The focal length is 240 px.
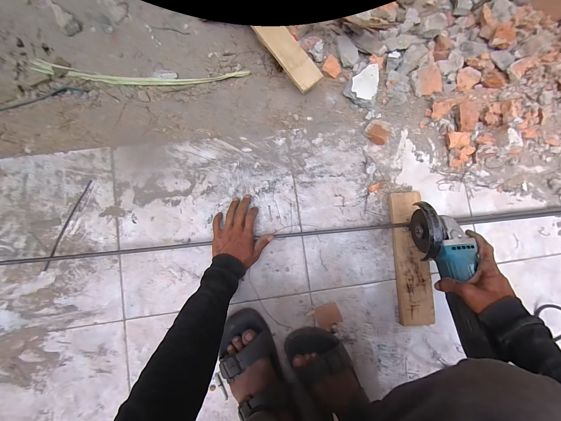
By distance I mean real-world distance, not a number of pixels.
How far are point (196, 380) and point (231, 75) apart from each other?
25.37 inches

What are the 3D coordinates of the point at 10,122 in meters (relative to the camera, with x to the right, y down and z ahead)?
(-0.631, -0.205, 0.551)

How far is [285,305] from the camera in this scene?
1.687ft

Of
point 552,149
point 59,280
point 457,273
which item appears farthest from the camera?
point 552,149

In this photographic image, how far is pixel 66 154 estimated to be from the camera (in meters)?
0.52

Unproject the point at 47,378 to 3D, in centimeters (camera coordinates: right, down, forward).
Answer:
(-47.1, 34.0, 47.7)

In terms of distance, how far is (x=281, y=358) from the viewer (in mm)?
498

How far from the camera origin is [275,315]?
508 millimetres

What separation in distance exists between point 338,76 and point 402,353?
67.2 cm

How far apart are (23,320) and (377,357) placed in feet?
2.45

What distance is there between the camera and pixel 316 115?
0.56 metres

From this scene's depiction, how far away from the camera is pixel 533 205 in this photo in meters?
0.55

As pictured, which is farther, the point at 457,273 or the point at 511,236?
the point at 511,236

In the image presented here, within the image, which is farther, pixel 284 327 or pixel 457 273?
pixel 284 327

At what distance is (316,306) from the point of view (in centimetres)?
51.6

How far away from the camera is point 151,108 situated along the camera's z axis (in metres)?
0.56

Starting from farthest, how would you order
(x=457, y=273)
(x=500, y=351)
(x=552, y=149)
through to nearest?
(x=552, y=149), (x=457, y=273), (x=500, y=351)

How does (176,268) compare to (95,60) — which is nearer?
(176,268)

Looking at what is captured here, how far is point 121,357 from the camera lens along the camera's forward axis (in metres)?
0.49

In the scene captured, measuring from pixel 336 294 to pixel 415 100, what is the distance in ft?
1.64

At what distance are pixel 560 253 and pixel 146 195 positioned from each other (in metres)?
0.95

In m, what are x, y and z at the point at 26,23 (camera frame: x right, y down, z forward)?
(-0.648, -0.476, 0.600)

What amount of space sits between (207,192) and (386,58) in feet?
1.79
